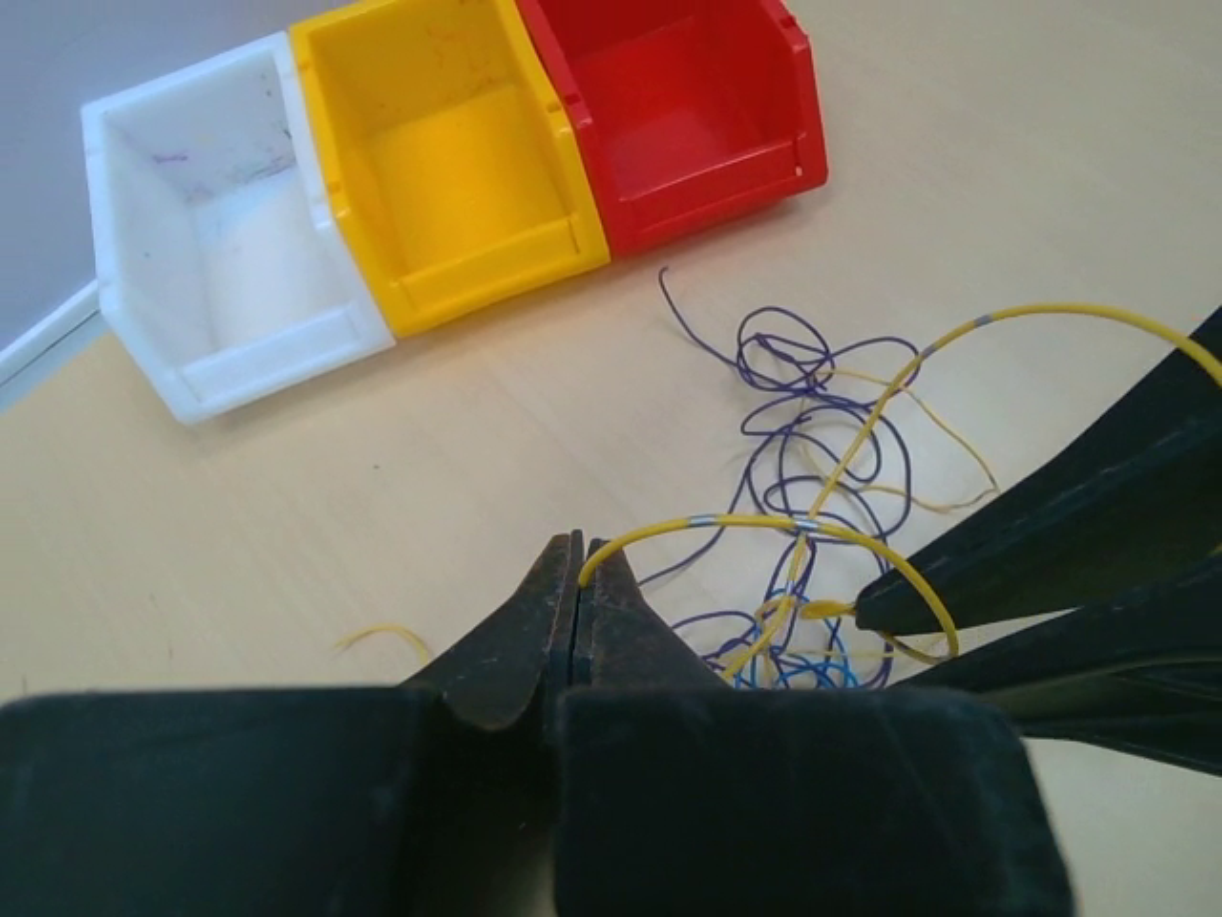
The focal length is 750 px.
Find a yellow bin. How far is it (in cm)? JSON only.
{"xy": [461, 195], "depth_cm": 44.5}
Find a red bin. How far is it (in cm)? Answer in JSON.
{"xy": [690, 96], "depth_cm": 44.8}
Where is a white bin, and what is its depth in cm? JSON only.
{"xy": [235, 297], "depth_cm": 44.2}
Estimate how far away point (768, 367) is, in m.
0.387
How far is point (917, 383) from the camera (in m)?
0.374
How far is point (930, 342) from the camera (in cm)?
38.1
